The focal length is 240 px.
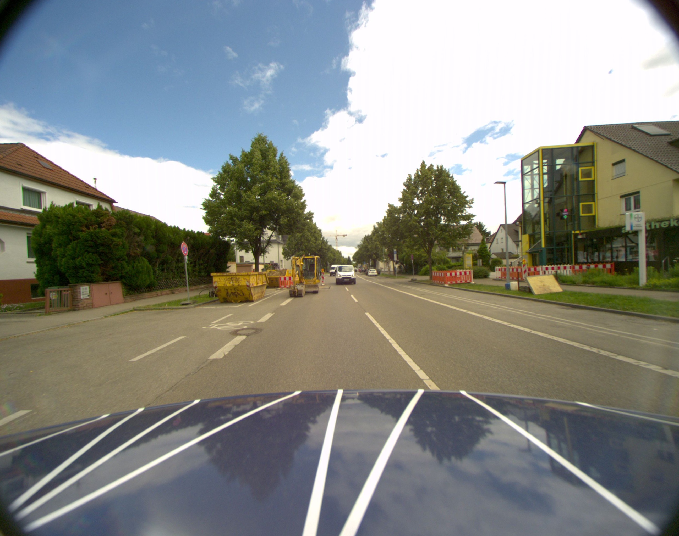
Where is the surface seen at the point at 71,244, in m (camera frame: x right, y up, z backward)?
(-11.65, 1.11, -10.30)

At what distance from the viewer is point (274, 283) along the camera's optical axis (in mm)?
21445

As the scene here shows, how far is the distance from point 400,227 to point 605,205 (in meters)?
15.3

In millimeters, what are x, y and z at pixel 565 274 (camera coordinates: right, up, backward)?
(13733, -208, -14601)

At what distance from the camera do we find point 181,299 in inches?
561

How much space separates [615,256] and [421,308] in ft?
56.4

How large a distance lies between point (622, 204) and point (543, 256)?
18.8ft

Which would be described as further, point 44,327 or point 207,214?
point 207,214

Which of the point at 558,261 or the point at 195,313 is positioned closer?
the point at 195,313

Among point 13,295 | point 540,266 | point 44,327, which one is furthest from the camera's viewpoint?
point 540,266

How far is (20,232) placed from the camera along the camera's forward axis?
41.0 feet

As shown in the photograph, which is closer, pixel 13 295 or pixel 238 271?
pixel 13 295

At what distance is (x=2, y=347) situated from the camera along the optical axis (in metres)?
5.74

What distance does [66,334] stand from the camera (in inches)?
270

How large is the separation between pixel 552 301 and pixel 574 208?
1486cm

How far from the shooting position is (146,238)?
41.8ft

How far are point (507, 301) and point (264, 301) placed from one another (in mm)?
11999

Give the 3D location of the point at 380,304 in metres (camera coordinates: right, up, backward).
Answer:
(1.79, -1.54, -10.79)

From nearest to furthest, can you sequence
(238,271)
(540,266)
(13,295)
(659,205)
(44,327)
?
(44,327) < (13,295) < (659,205) < (540,266) < (238,271)

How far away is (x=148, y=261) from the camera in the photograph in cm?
1358

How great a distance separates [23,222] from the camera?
1240 centimetres

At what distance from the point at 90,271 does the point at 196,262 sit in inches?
350

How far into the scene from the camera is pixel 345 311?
943cm
